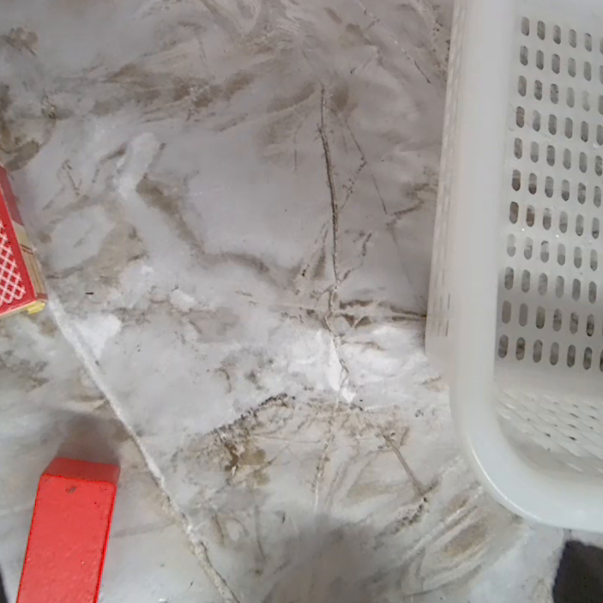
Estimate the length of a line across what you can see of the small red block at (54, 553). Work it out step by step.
Physical size ≈ 2.8 cm
Edges: (26, 548), (103, 562)
Size in the image = √((103 − 26)² + (562 − 548)²) = 78 px
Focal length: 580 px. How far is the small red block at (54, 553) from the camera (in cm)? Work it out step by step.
Depth = focal length × physical size / size in the image = 580 × 2.8 / 78 = 20.8 cm
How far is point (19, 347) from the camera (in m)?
0.241
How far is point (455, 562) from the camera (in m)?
0.271
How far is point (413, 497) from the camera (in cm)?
27.0
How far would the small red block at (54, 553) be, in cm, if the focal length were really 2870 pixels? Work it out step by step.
Depth = focal length × physical size / size in the image = 2870 × 2.8 / 78 = 103.0 cm
